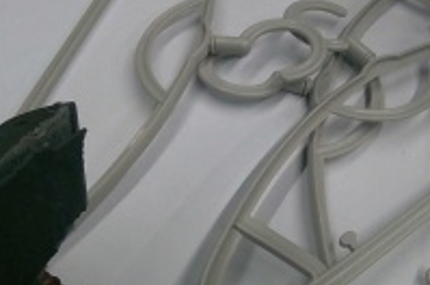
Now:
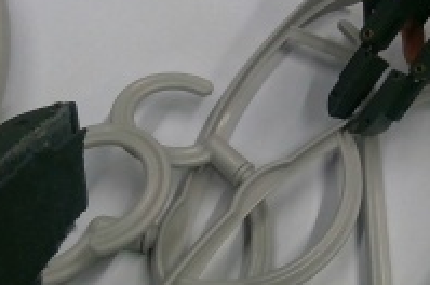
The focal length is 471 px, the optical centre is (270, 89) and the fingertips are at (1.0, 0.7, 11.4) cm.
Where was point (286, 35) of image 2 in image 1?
out of view
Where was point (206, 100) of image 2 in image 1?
[342, 20]
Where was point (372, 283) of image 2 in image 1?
out of view
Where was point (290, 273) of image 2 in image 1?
[399, 111]
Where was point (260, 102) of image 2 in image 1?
[379, 25]
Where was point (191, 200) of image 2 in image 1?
[332, 72]
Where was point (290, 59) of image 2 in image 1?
[399, 5]
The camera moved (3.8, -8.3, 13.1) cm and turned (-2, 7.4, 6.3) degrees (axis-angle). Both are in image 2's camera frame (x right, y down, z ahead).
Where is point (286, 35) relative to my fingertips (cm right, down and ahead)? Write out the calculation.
Same point in image 1: out of view, so can't triangulate
Depth ≈ 31.9 cm
Right of the camera = (x - centre x) · depth / focal length = (286 - 270) · 31.9 / 471 = 1.1 cm
Down from the camera = (y - centre y) · depth / focal length = (35 - 89) · 31.9 / 471 = -3.7 cm
Offset = (right, down, depth) - fingertips = (1.1, -3.7, 31.9) - (1.0, 0.7, 11.4) = (0.1, -4.4, 20.5) cm
Would the fingertips close on that exact spot? no
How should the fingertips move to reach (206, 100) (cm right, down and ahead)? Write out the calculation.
Same point in image 1: (342, 20)
Lens distortion: small
Corrected for the turn = (342, 20) rotated by (2, -7.4, -6.3) degrees = (272, 0)
Parallax in y = 0 - 100 = -100 px
Pixels from centre = 0 - 89 = -89 px
Depth = (focal length · move down - pixels from centre · move ahead) / parallax = (471 · (-8.3) - (-89) · 13.1) / (-100) = (-3909.3 - (-1165.9)) / (-100) = -2743.4 / (-100) = 27.4 cm
Right of the camera = (x - centre x) · depth / focal length = (206 - 270) · 27.4 / 471 = -3.7 cm
Down from the camera = (y - centre y) · depth / focal length = (100 - 89) · 27.4 / 471 = 0.6 cm
Offset = (right, down, depth) - fingertips = (-3.7, 0.6, 27.4) - (1.0, 0.7, 11.4) = (-4.7, -0.1, 16.0) cm
Would the fingertips close on that exact spot? no
